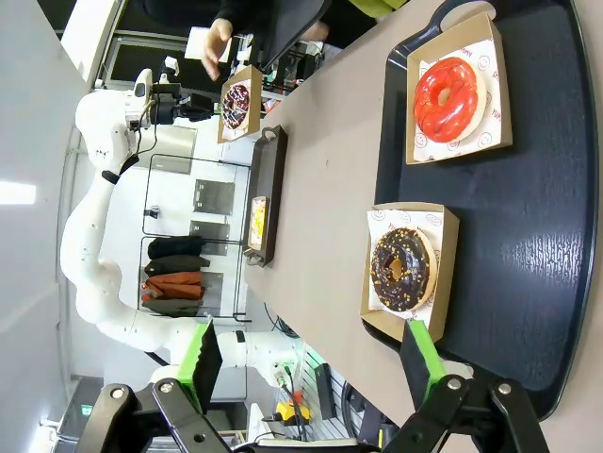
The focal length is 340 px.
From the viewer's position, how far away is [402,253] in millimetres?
363

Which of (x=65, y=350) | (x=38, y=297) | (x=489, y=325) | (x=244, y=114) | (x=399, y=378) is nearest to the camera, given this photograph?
(x=489, y=325)

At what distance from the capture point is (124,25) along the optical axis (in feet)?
12.672

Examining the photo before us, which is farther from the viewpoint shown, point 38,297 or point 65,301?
point 65,301

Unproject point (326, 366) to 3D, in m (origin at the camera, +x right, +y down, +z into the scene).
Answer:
(0.064, 0.354, 0.870)

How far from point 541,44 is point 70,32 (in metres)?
5.103

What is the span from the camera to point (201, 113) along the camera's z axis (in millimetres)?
665

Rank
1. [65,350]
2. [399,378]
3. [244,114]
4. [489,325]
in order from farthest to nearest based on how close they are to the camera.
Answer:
[65,350] > [244,114] > [399,378] > [489,325]

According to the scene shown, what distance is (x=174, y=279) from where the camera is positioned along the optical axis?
3.786 m

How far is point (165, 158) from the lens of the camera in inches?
163.13

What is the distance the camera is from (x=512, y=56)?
0.261 meters

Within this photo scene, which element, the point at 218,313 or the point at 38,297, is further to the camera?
the point at 218,313

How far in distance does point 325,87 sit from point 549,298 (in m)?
0.610

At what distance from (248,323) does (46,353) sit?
2.629m

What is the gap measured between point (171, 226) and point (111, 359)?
1.993 metres

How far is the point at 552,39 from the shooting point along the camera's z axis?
8.39 inches

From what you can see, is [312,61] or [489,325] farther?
[312,61]

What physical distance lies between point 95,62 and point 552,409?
5075mm

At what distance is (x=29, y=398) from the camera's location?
242.6 cm

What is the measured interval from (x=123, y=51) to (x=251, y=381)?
4.966 metres

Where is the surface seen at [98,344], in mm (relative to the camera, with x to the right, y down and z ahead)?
(-2710, 1467, 3823)

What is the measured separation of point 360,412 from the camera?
2.276 feet

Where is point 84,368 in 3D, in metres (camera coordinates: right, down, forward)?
(-2.957, 1.817, 3.727)
